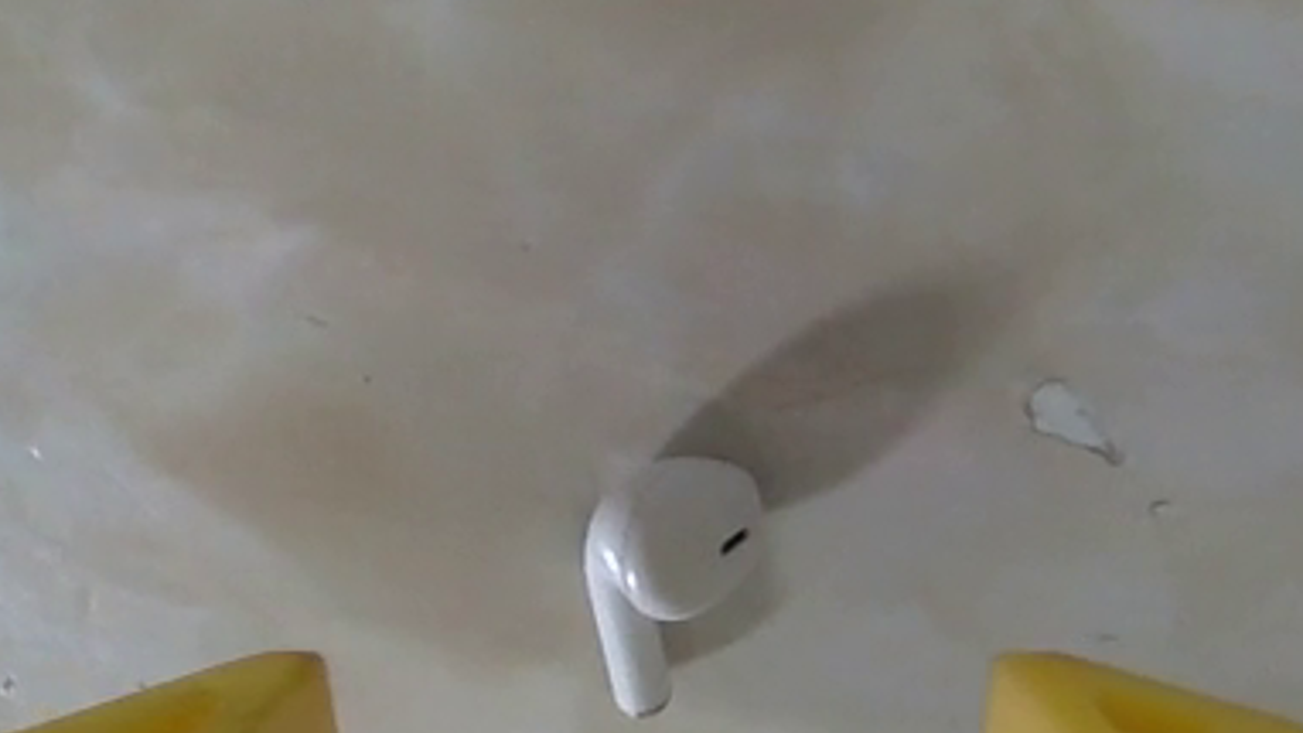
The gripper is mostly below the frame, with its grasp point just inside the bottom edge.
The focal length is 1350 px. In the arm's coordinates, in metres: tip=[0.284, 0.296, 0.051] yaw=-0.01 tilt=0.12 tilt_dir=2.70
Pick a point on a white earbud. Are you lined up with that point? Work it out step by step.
White earbud: at (670, 547)
Going straight down, the gripper lands at: (704, 402)
Error right in the picture ≈ -0.003 m
Error up in the picture ≈ -0.016 m
Picture right, in the arm's axes = (cos(yaw), sin(yaw)) = (cos(-0.01), sin(-0.01)) = (1.000, -0.010)
Picture up, in the arm's axes = (-sin(yaw), cos(yaw)) = (0.010, 1.000)
Move = error right * picture right + error up * picture up = -0.003 * (1.000, -0.010) + (-0.016) * (0.010, 1.000) = (-0.003, -0.016) m
Goal = tip + move = (0.284, 0.296) + (-0.003, -0.016) = (0.281, 0.280) m
Length of the move = sqrt((-0.003)^2 + (-0.016)^2) = 0.016 m
Lined up (within 0.02 m)? 0.016 < 0.02, so yes
